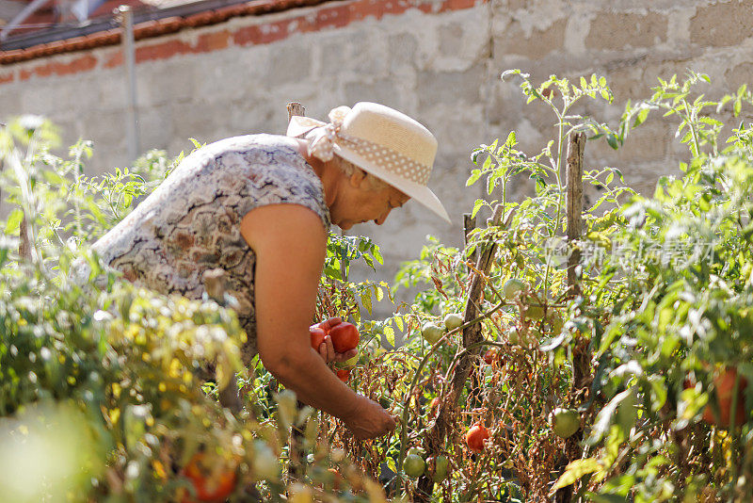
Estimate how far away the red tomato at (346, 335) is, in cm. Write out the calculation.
Opposite edges: (339, 322), (350, 350)
Real span ≈ 8.0 cm
Apparent span = √((350 − 339)² + (350 − 322)²) = 30 px
Focal length ≈ 730 px
Depth = focal length × real span ÷ apparent span = 730 × 8.0 ÷ 30 = 194.7 cm
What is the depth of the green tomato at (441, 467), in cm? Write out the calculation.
Opposite edges: (439, 455), (439, 483)
Real span ≈ 7.1 cm
Apparent span = 483 − 455 = 28 px
Depth = focal length × real span ÷ apparent span = 730 × 7.1 ÷ 28 = 185.1 cm
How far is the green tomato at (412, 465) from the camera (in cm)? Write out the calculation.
Opposite edges: (414, 453), (414, 477)
Real span ≈ 5.9 cm
Apparent span = 477 − 453 = 24 px
Depth = focal length × real span ÷ apparent span = 730 × 5.9 ÷ 24 = 179.5 cm
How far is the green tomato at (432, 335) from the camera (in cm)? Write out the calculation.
Opposite edges: (424, 324), (439, 339)
Real span ≈ 5.6 cm
Apparent span = √((439 − 424)² + (339 − 324)²) = 21 px
Depth = focal length × real span ÷ apparent span = 730 × 5.6 ÷ 21 = 194.7 cm
